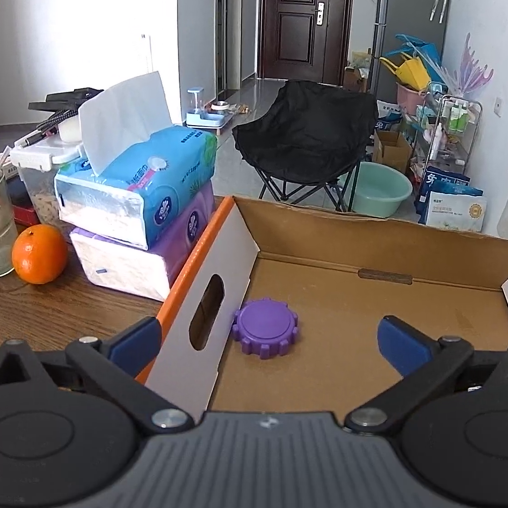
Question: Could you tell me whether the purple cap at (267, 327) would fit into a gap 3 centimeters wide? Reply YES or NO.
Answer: NO

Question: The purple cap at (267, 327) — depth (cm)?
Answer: roughly 26.0 centimeters

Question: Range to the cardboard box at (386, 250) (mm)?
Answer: roughly 314 millimeters

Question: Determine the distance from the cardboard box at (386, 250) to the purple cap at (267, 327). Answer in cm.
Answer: roughly 13.9 centimeters

